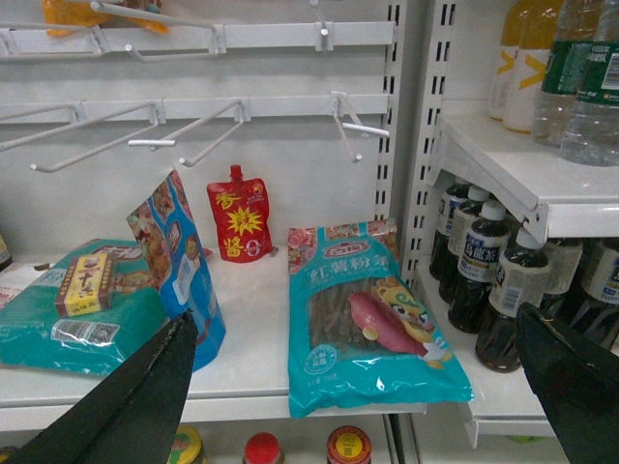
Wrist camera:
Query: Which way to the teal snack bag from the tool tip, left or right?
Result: right
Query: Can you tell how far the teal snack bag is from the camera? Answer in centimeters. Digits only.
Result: 49.8
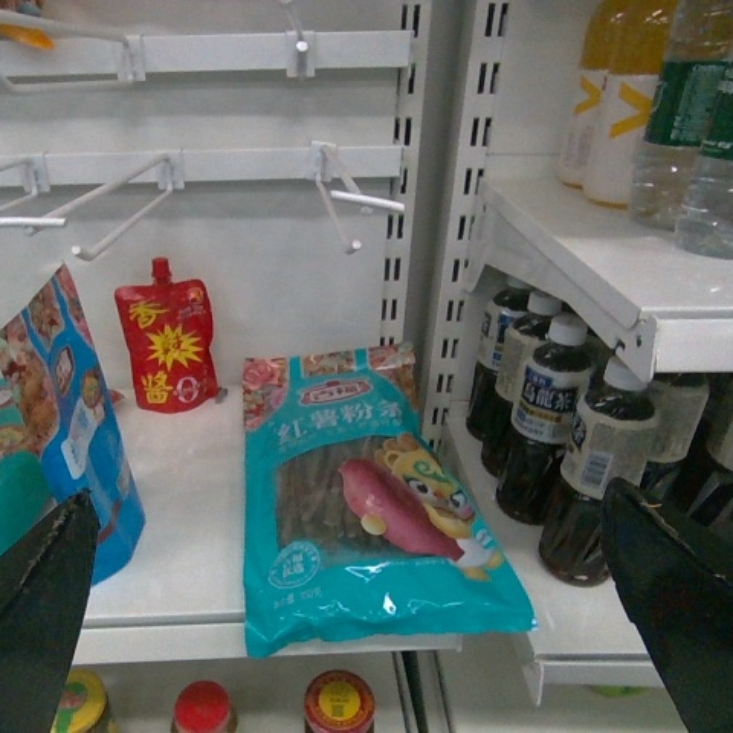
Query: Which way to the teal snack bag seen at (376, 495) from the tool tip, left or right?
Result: right
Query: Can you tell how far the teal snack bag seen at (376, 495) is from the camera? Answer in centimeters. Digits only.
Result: 50.7
